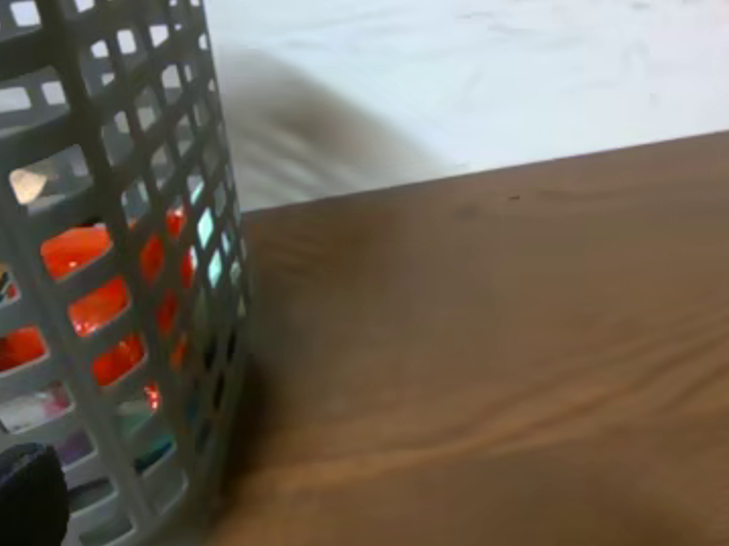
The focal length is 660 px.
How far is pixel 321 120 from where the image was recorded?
0.599 m

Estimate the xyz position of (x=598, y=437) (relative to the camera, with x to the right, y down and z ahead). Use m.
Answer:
(0.117, 0.082, 0.318)

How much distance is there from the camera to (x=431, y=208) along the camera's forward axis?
22.57 inches

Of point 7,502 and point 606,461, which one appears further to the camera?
point 606,461

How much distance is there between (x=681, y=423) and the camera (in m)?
0.312

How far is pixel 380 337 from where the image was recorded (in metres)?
0.426

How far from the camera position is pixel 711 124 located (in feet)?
1.976

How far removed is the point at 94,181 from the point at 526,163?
476 mm

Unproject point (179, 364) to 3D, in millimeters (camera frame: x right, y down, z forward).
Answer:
(-75, 38, 284)

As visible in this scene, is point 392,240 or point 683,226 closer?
point 683,226

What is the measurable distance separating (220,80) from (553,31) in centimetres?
29.2

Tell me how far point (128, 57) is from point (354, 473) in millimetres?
212

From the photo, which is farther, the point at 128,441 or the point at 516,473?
the point at 516,473

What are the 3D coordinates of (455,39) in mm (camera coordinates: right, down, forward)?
(80, -203, 562)

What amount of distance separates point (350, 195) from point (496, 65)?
0.179m

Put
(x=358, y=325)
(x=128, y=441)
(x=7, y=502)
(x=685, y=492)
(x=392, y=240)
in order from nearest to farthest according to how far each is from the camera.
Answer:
(x=7, y=502) → (x=128, y=441) → (x=685, y=492) → (x=358, y=325) → (x=392, y=240)

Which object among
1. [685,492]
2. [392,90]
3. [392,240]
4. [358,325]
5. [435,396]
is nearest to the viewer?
[685,492]

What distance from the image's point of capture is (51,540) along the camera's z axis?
0.098 m

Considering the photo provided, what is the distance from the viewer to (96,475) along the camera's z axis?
25.3 centimetres

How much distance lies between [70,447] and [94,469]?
0.012 meters

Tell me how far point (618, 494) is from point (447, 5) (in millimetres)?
422

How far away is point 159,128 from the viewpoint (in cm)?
27.1

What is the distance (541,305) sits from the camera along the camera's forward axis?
1.384 feet
